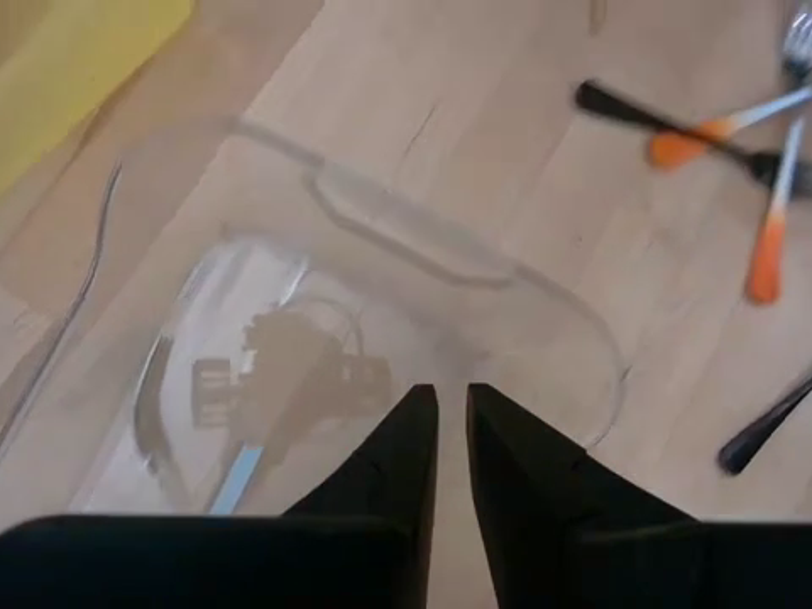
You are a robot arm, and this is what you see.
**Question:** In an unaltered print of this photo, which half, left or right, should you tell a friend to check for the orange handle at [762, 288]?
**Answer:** Right.

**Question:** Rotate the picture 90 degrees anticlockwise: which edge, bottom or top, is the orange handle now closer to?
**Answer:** Top.

